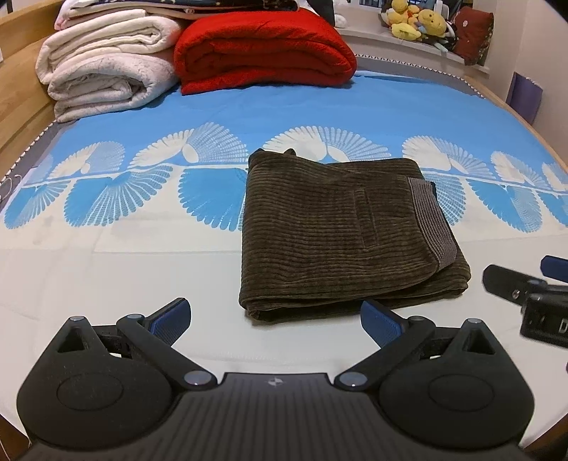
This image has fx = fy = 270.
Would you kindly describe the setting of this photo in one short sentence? It is a bedroom-like space with a bed covered by a blue and white sheet.
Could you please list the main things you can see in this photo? Bed, patterned sheet, folded fabrics, plush toy, gripper
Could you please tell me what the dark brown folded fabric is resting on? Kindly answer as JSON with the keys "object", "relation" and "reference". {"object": "dark brown folded fabric", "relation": "on", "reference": "blue and white patterned sheet"}
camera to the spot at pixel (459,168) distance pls roughly 0.504 metres
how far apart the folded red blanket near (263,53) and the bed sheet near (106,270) roughly 0.710 metres
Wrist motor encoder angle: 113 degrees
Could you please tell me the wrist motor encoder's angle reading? The wrist motor encoder reads 113 degrees.
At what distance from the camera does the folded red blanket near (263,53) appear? roughly 0.652 metres
